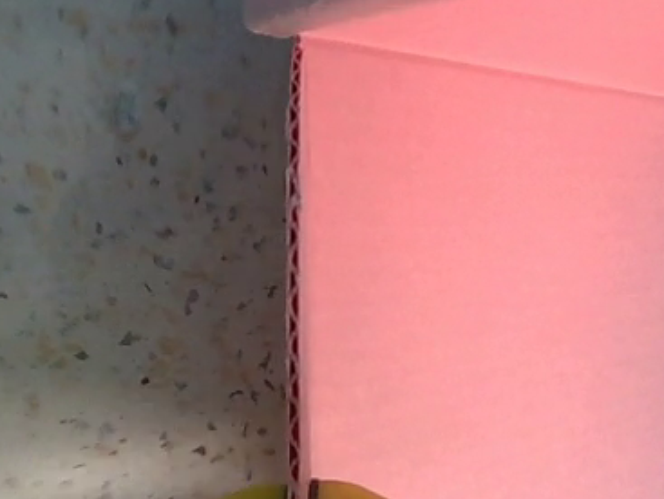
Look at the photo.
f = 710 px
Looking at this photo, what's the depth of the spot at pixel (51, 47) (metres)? 0.119 m
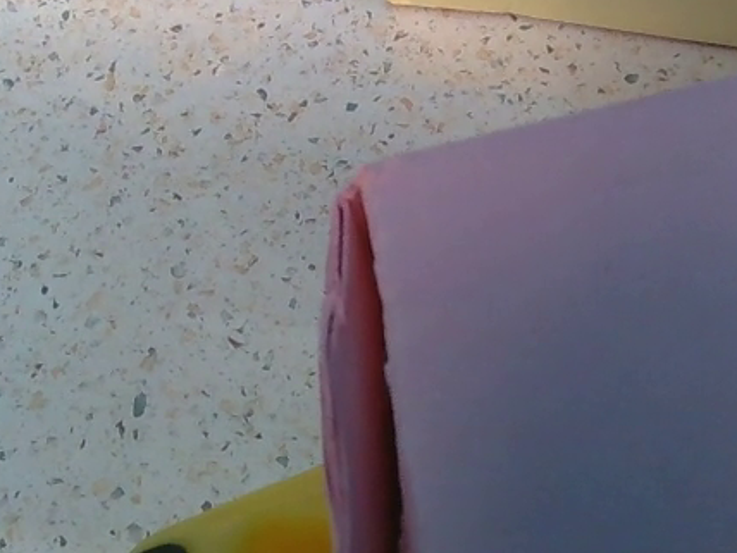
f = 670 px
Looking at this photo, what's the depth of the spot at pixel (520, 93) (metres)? 0.172 m
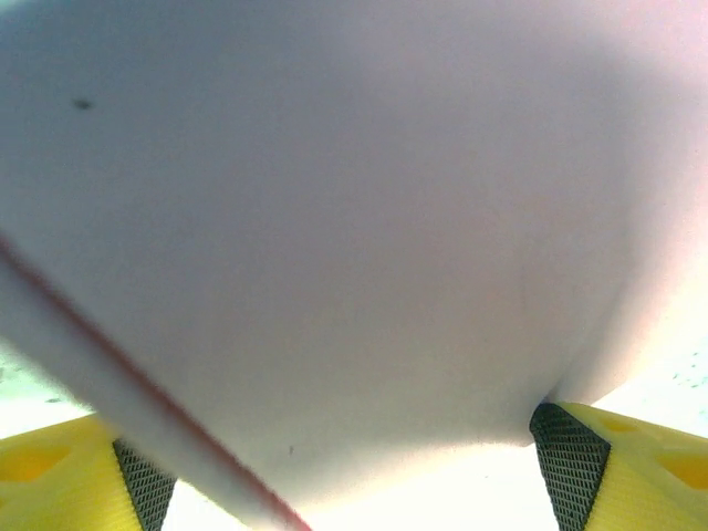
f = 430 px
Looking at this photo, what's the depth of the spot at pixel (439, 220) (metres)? 0.079 m
